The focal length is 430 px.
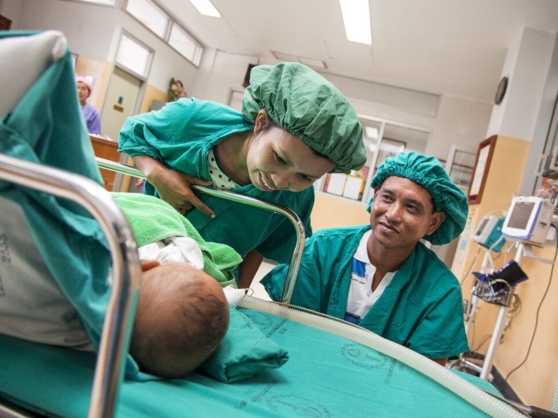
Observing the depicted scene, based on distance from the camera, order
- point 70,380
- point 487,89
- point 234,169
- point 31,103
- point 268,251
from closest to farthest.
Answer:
point 31,103
point 70,380
point 234,169
point 268,251
point 487,89

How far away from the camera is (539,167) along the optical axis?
3422 mm

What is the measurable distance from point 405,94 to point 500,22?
3.04 m

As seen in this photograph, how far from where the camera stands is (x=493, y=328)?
4319 mm

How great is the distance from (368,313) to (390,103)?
663 cm

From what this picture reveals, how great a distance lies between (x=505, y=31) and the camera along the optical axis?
4636mm

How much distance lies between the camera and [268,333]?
1.20m

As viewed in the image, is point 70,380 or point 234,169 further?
point 234,169

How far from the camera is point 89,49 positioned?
639cm

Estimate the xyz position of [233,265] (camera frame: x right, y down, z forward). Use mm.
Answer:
(-140, 173, 1322)

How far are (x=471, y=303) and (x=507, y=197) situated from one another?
4.68 feet

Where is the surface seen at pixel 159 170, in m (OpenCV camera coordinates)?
(-0.41, -0.13, 1.46)

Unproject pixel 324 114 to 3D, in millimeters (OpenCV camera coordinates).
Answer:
(124, -262, 1176)

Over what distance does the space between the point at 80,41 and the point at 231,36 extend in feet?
7.72

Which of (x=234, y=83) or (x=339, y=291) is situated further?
(x=234, y=83)

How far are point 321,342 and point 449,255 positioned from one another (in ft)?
20.1

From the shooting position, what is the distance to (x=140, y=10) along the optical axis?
668 centimetres

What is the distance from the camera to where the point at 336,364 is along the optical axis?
3.55ft

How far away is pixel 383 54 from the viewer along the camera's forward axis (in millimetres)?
6240

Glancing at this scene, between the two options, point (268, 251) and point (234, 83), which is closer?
point (268, 251)

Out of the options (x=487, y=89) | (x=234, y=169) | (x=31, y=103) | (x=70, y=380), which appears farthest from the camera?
(x=487, y=89)

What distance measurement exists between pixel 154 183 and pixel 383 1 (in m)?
4.09

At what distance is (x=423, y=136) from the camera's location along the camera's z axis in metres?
7.69
